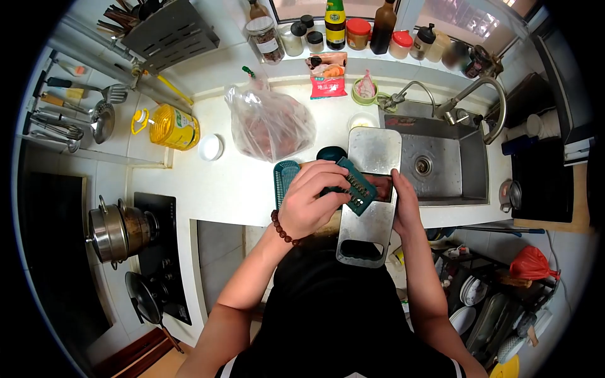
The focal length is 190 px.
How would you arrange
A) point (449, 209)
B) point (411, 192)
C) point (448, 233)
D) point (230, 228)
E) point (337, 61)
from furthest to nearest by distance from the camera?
point (448, 233), point (230, 228), point (449, 209), point (337, 61), point (411, 192)

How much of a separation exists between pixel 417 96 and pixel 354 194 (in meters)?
0.665

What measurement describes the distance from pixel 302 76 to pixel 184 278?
1113 mm

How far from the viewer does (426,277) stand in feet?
0.992

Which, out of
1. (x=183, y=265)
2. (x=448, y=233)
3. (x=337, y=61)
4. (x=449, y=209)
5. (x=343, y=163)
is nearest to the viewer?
(x=343, y=163)

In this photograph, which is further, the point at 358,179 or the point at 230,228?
the point at 230,228

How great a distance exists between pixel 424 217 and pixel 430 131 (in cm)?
58.9

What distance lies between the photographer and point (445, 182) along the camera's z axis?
0.844 metres

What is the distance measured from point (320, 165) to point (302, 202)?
0.193 feet

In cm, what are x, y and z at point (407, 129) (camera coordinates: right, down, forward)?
(59.1, -32.7, 99.8)

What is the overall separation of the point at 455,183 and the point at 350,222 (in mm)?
847

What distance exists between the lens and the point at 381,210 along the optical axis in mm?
364

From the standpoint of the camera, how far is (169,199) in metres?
0.775

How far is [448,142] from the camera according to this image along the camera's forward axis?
0.834 meters

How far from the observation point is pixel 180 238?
0.782m

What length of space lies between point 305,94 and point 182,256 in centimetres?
96.6

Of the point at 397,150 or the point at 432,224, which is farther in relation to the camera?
the point at 432,224

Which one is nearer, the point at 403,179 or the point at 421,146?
the point at 403,179

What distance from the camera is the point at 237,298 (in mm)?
304

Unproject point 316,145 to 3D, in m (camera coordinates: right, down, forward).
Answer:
(0.036, -0.144, 0.709)

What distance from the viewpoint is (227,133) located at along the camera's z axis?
2.493 ft

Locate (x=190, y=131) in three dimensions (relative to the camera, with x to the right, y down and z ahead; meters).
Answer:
(-0.497, -0.227, 0.695)

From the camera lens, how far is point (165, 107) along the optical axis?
0.599 meters
